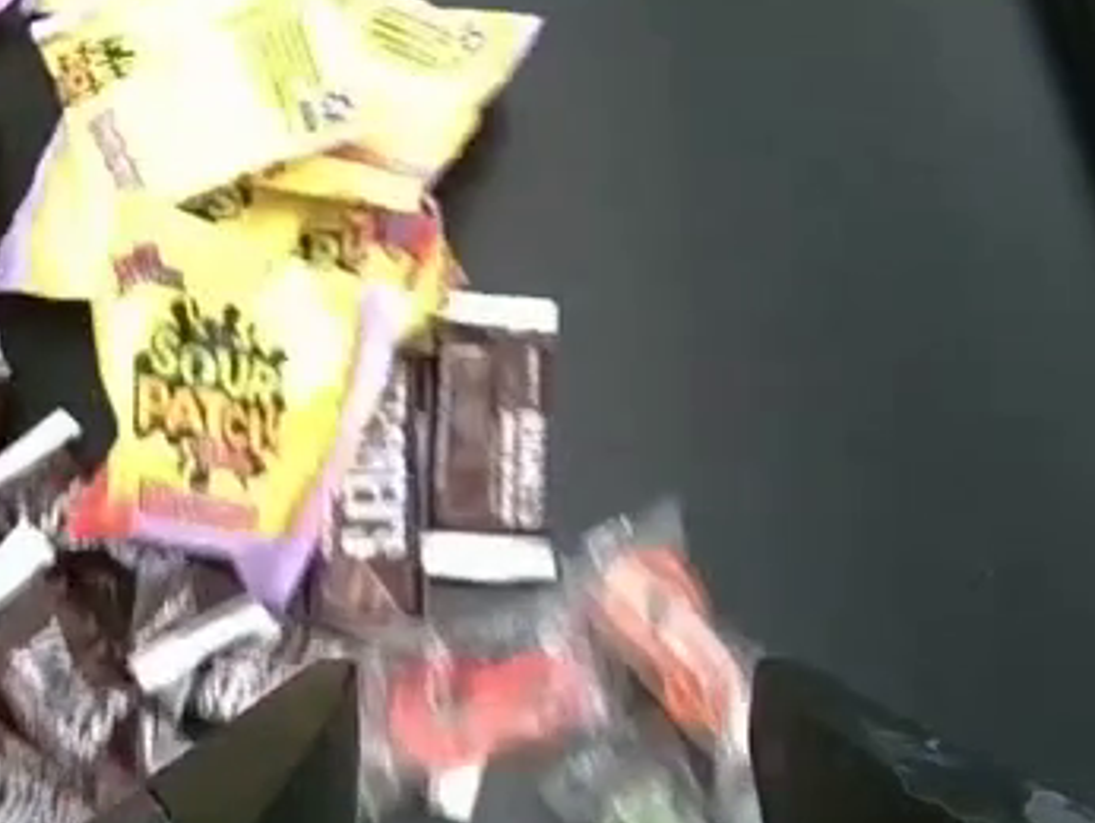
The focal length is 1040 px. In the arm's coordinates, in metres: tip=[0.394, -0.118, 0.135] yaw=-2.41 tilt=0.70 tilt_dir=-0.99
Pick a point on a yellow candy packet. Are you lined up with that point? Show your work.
Yellow candy packet: pixel (441, 52)
Going straight down, the gripper lands at: (431, 797)
Offset right in the image ~ -0.001 m
Offset up in the image ~ 0.185 m
Image right, in the arm's axes = (cos(yaw), sin(yaw)) = (cos(-2.41), sin(-2.41)) = (-0.744, -0.668)
Image up, in the arm's axes = (-sin(yaw), cos(yaw)) = (0.668, -0.744)
Move = offset right * image right + offset up * image up = -0.001 * (-0.744, -0.668) + 0.185 * (0.668, -0.744) = (0.124, -0.137) m
New position = tip + move = (0.394, -0.118) + (0.124, -0.137) = (0.518, -0.255) m
Length of the move = sqrt(0.124**2 + (-0.137)**2) = 0.185 m
Lined up (within 0.02 m)? 0.185 >= 0.02, so no
